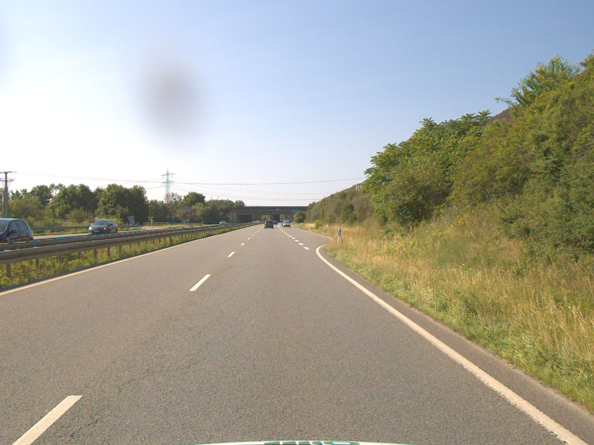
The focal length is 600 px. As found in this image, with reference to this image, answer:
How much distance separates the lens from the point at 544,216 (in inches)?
596

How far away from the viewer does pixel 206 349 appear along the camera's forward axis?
23.3ft

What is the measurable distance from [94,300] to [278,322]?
4.16m

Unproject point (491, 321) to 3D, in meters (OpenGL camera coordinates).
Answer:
(2.67, -1.30, -8.34)

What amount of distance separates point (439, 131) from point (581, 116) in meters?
25.0

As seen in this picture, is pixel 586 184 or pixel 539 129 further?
pixel 539 129

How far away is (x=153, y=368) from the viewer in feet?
20.7

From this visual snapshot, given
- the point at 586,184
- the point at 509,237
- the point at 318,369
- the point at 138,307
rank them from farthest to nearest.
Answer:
1. the point at 509,237
2. the point at 586,184
3. the point at 138,307
4. the point at 318,369

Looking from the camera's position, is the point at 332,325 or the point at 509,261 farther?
the point at 509,261

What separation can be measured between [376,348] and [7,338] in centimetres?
470

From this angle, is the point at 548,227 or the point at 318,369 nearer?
the point at 318,369

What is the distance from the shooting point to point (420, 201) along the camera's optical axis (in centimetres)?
3201

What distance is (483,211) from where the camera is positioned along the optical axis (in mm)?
21307

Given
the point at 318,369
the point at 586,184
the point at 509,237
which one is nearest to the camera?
the point at 318,369

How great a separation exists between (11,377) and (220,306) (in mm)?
5060

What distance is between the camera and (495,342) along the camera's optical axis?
24.1ft

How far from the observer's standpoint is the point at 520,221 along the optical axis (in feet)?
55.2

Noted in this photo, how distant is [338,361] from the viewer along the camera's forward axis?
6637 millimetres

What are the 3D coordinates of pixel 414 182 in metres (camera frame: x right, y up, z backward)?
(6.27, 2.05, -32.36)

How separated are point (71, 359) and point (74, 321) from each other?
8.28 feet

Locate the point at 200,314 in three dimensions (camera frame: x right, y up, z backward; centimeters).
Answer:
(-159, -144, -982)

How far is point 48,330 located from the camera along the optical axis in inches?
323

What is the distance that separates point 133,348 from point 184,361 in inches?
37.3
